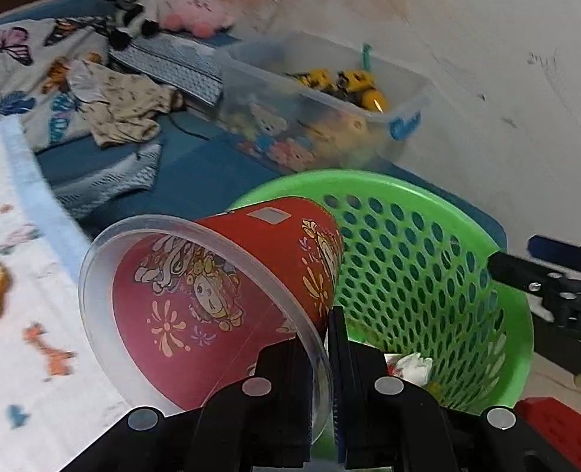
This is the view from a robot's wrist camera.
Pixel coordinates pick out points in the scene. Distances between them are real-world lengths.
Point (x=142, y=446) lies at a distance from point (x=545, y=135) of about 89.8 cm.
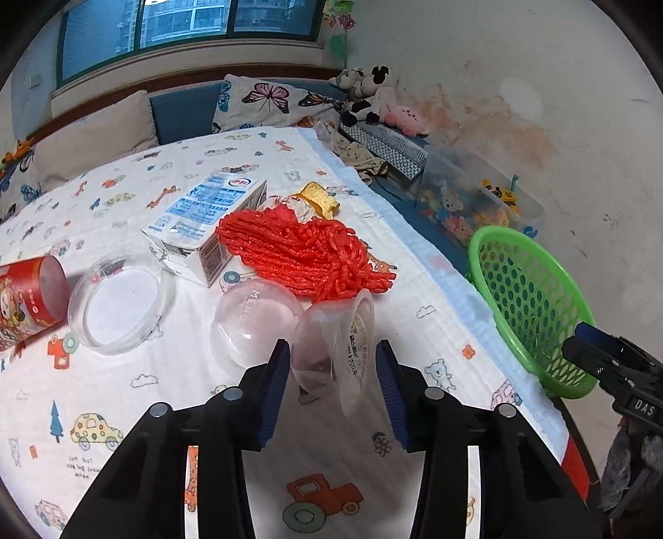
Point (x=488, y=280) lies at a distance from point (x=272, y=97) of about 106.8 cm.
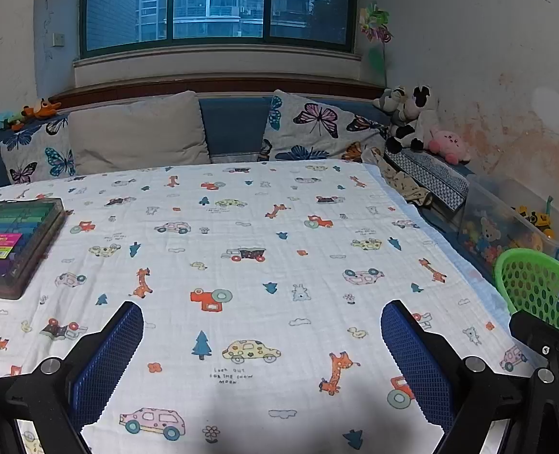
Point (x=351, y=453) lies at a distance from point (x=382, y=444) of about 2.7 cm.
